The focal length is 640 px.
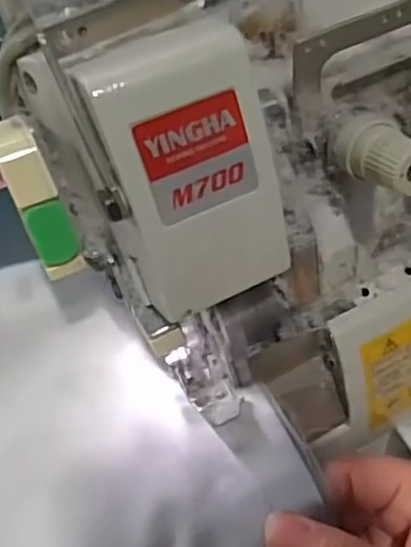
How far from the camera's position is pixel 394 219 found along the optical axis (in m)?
0.27

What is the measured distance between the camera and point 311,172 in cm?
23.2

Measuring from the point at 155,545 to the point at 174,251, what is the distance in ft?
0.36

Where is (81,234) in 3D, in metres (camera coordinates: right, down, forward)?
(-0.043, -0.014, 0.230)

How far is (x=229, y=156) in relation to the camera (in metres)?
0.19

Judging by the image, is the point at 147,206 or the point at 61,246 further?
the point at 61,246

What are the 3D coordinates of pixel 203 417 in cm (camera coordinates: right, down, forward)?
(0.0, 5.8, 25.8)

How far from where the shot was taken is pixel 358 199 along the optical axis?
0.795 ft

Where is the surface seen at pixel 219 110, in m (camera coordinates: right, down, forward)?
(0.004, -0.046, 0.184)

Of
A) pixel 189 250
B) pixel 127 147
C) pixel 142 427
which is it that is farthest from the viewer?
pixel 142 427

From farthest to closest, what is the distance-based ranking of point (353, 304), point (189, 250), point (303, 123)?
point (353, 304) → point (303, 123) → point (189, 250)

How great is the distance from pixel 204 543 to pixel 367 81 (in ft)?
0.57

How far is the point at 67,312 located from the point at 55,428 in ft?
0.17

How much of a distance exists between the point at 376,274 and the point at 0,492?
180 millimetres

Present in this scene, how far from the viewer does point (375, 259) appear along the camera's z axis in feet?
0.93

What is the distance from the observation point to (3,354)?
0.28m

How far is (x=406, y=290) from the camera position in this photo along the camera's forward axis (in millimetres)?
287

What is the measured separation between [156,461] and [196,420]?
0.02 m

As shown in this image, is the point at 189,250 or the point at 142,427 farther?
the point at 142,427

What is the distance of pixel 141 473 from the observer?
245 mm

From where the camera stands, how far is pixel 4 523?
0.784 feet

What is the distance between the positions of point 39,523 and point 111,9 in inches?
6.99

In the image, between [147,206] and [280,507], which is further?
[280,507]
